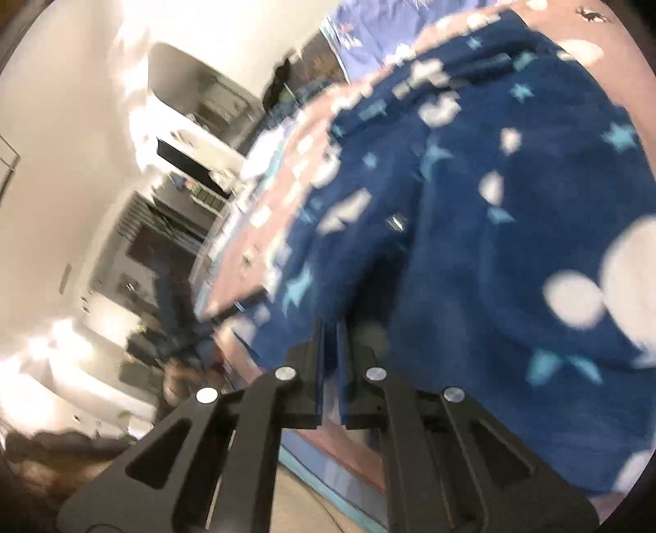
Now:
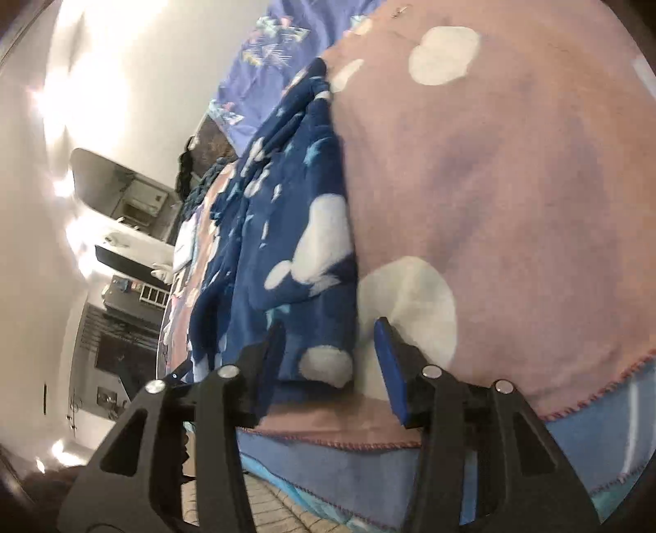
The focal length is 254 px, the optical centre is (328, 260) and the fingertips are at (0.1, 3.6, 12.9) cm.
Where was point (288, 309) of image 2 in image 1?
[596, 373]
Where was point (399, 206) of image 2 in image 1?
out of view
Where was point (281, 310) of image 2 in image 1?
[580, 369]
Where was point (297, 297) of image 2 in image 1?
[613, 359]
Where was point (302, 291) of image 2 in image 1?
[623, 357]
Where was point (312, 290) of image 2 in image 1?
[640, 359]
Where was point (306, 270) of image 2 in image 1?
[640, 325]
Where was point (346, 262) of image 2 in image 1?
out of view
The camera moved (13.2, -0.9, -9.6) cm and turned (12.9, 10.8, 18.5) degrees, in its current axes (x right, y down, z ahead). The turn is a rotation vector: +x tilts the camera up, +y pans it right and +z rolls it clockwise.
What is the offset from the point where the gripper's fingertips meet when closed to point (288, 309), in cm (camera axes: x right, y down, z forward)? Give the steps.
Match in image 1: (596, 373)
Lens distortion: too large to triangulate
Depth ≈ 15.4 cm
Right of the camera = (x − centre x) × depth ÷ focal length = (288 − 328) × 15.4 ÷ 254 = -2.4 cm
Down from the camera = (y − centre y) × depth ÷ focal length = (309 − 260) × 15.4 ÷ 254 = 3.0 cm
From the fingertips = (right, down, depth) − fingertips = (-2.4, 3.0, 15.4) − (0.1, 3.6, 12.9) = (-2.5, -0.6, 2.5) cm
Between the fingers? no
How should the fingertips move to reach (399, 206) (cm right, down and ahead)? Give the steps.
Match in image 1: out of view, so can't triangulate
Depth ≈ 13.0 cm
Right of the camera ≈ 3.8 cm
Down from the camera ≈ -2.9 cm
From the fingertips = (right, down, depth) − fingertips = (3.8, -2.9, 13.0) − (0.1, 3.6, 12.9) = (3.7, -6.5, 0.1) cm
Between the fingers? no
